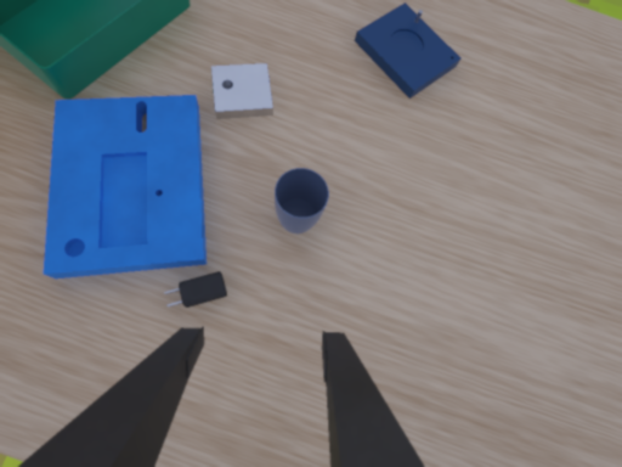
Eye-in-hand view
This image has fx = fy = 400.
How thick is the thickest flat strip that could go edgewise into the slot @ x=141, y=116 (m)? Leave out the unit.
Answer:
0.011
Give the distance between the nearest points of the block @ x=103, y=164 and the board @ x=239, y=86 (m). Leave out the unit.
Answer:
0.019
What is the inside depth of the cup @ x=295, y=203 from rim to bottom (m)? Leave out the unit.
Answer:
0.063
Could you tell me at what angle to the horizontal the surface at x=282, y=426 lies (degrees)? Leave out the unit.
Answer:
0
